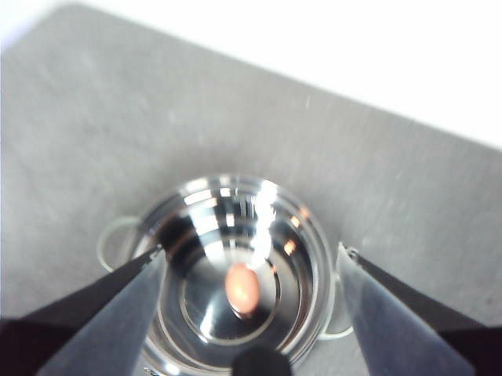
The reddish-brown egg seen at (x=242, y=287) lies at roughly 43.7 centimeters from the camera.
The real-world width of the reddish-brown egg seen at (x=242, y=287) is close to 4.4 centimeters.
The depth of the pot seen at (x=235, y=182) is 43.0 centimeters.
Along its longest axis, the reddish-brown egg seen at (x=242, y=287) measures 6.6 centimeters.
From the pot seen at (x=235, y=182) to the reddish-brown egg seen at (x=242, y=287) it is 13.1 centimeters.
